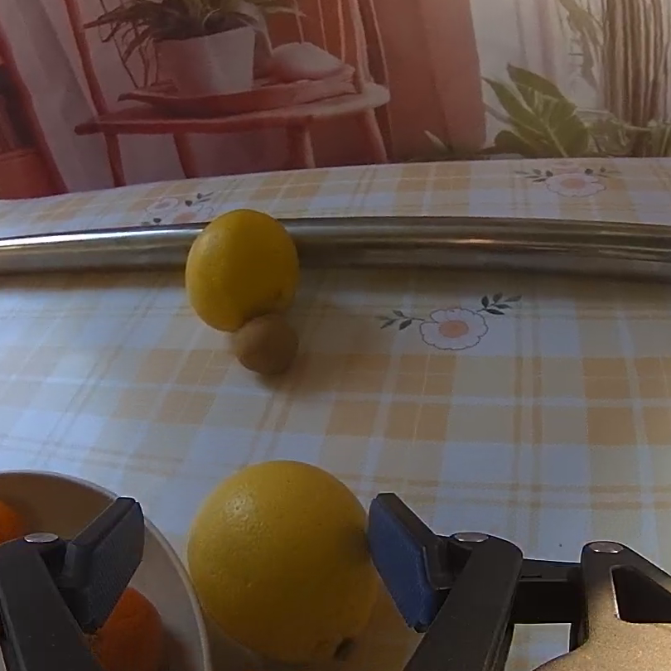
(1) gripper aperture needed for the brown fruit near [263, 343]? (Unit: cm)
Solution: 2.8 cm
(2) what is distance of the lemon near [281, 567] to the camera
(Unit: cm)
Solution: 15.5 cm
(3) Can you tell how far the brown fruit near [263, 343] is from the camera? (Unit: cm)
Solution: 27.4 cm
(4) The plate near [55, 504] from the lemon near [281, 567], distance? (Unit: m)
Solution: 0.110 m
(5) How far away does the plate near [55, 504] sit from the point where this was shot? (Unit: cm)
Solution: 22.6 cm
